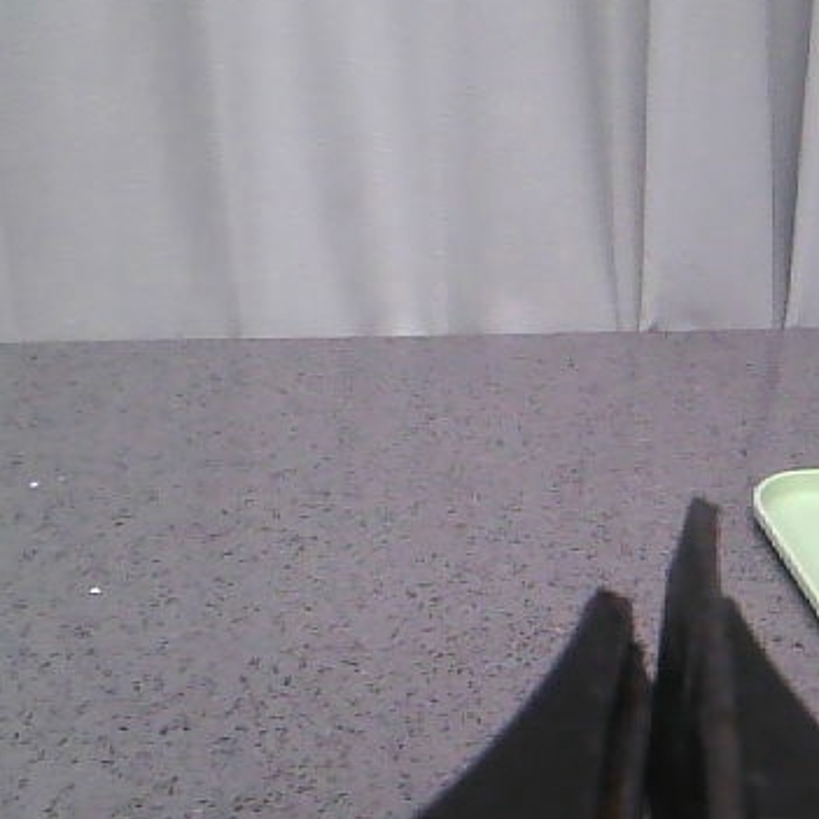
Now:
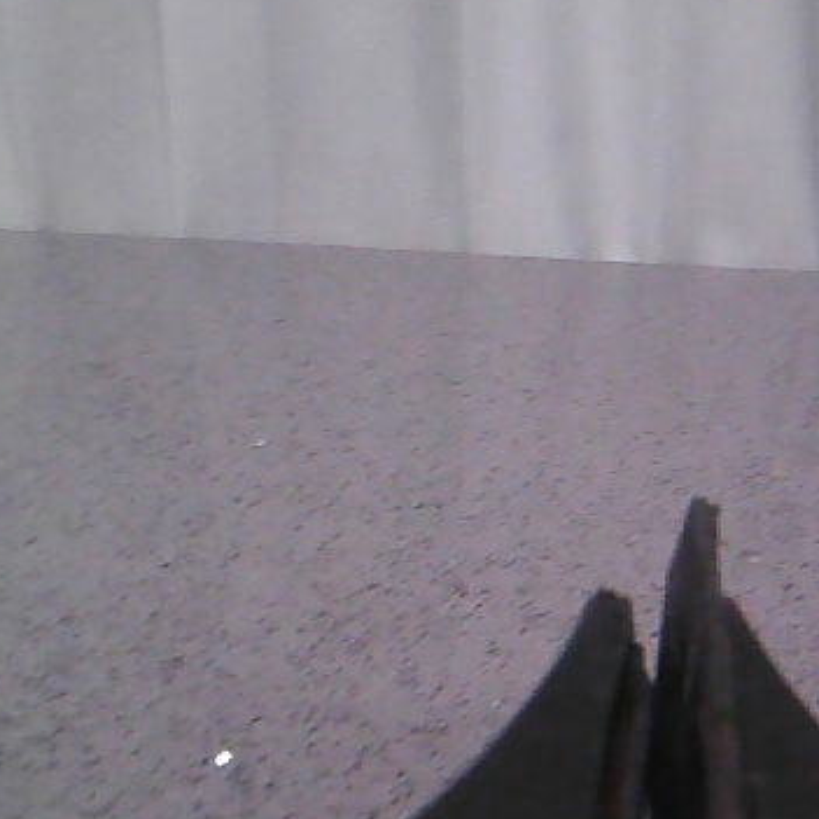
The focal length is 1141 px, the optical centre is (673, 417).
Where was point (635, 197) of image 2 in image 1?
[418, 266]
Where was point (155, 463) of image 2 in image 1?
out of view
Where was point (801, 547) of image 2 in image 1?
hidden
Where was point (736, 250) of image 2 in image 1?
[528, 313]
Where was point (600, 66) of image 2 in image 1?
[369, 136]
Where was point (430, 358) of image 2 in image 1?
[189, 496]
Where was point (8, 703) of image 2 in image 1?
out of view
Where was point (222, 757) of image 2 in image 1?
out of view
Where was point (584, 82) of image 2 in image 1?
[352, 153]
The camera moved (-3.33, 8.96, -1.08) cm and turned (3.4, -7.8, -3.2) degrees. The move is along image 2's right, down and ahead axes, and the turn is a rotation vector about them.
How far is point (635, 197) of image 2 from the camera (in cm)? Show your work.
Match in image 1: (418, 266)
Lens distortion: small
With the camera's turn undone = (418, 266) rotated by (-3.4, 7.8, 3.2) degrees = (585, 328)
Parallax in y = 328 - 197 = 131 px
Pixels from centre = 328 - 417 = -89 px
Depth = (focal length * move down - pixels from centre * move ahead) / parallax = (1141 * 8.96 - (-89) * (-1.08)) / 131 = (10223.36 - 96.12) / 131 = 10127.24 / 131 = 77.3 cm
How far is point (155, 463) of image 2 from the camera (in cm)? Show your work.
Match in image 1: out of view, so can't triangulate
Depth: about 44.4 cm
